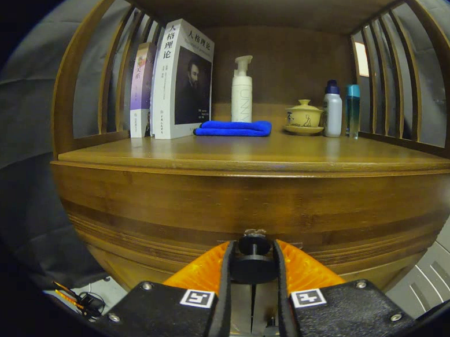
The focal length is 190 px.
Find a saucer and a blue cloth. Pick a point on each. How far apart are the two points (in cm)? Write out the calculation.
Saucer: pixel (298, 129), depth ≈ 35.5 cm
Blue cloth: pixel (216, 128), depth ≈ 33.4 cm
Offset in the image plane ≈ 15.4 cm
Depth offset = 35.5 − 33.4 = 2.1 cm
Distance = √(offset in the image plane² + depth offset²) = √(15.4² + 2.1²) = 15.5 cm
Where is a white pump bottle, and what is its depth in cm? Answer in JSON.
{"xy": [241, 100], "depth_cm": 36.0}
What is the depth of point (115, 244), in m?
0.155
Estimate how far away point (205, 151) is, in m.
0.182
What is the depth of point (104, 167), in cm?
14.1
